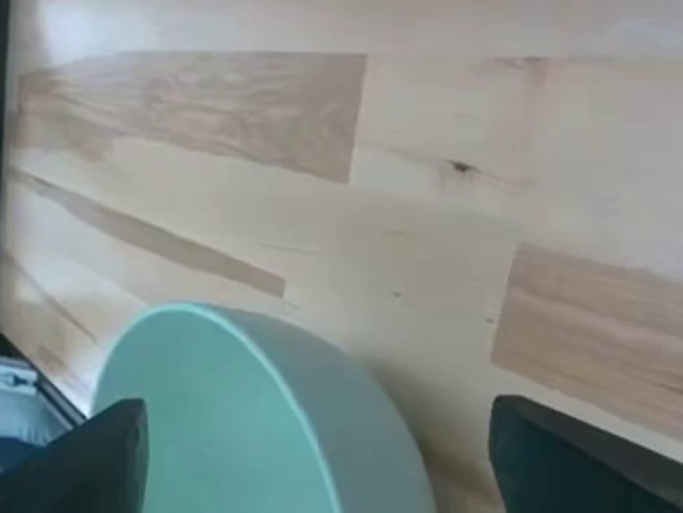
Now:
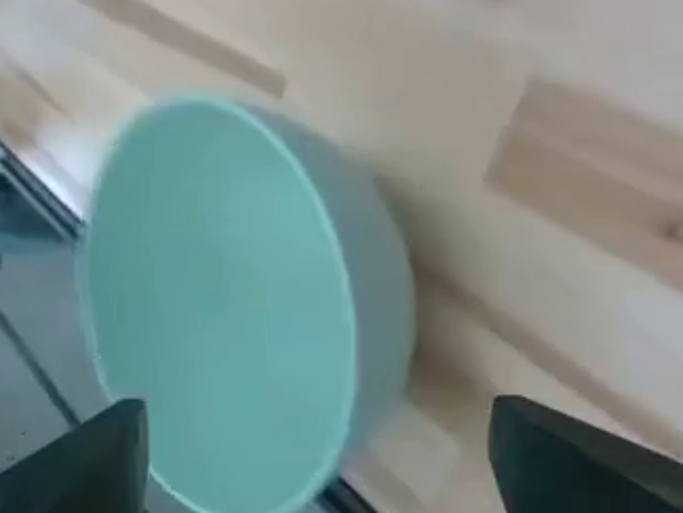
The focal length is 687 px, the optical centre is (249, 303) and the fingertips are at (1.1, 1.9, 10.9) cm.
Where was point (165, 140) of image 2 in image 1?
[149, 348]
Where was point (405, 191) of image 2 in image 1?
[407, 376]
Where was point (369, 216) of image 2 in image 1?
[363, 406]
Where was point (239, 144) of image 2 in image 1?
[214, 347]
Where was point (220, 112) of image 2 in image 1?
[195, 315]
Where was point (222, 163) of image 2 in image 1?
[202, 368]
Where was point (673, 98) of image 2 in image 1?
[671, 246]
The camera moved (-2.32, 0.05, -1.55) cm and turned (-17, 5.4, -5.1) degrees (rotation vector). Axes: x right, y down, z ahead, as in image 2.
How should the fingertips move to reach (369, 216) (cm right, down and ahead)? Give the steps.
Match in image 1: (363, 406)
Lens distortion: small
Corrected for the turn = (363, 406) rotated by (17, -5.4, 5.1) degrees = (296, 208)
Parallax in x = 296 - 369 = -73 px
Pixels from centre = 296 - 249 = 47 px
Depth = (focal length * move right - pixels from centre * move ahead) / parallax = (687 * (-2.32) - 47 * (-1.55)) / (-73) = (-1593.84 - (-72.85)) / (-73) = -1520.99 / (-73) = 20.8 cm
Right of the camera = (x - centre x) * depth / focal length = (369 - 249) * 20.8 / 687 = 3.6 cm
Down from the camera = (y - centre y) * depth / focal length = (216 - 303) * 20.8 / 687 = -2.6 cm
Offset = (right, down, depth) - fingertips = (3.6, -2.6, 20.8) - (1.1, 1.9, 10.9) = (2.5, -4.5, 9.9) cm
Would closing now pinch that exact spot? no
